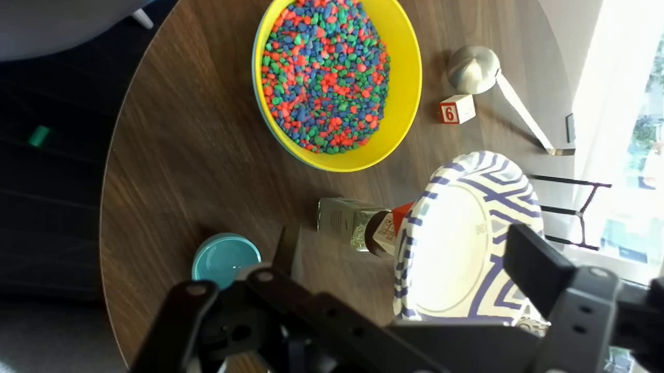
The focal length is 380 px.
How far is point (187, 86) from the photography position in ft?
1.10

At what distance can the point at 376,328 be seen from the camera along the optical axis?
0.281 ft

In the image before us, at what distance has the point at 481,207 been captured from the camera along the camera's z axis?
11.75 inches

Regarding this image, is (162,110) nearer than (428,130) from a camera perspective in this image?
Yes

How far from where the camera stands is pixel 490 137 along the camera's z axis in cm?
55.6

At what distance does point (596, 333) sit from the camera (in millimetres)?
84

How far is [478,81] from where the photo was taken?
1.494 ft

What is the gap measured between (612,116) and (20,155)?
5.341 feet

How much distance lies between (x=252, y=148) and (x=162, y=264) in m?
0.14

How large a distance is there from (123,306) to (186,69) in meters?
0.22

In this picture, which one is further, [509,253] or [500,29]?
[500,29]

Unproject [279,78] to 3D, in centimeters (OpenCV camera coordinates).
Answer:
(-4.7, -9.5, 32.8)

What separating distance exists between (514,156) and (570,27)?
579mm

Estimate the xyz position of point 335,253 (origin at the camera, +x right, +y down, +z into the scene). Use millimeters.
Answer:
(1, 76, 449)

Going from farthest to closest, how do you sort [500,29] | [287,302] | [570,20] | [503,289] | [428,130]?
[570,20] → [500,29] → [428,130] → [503,289] → [287,302]

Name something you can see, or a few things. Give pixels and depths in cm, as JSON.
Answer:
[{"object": "yellow bowl", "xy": [404, 77], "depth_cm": 37.7}, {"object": "metal ladle", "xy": [473, 70], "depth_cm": 45.2}, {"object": "number block", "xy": [458, 109], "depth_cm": 46.7}]

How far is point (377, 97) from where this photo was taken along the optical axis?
0.38 m

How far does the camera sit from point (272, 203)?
1.300ft
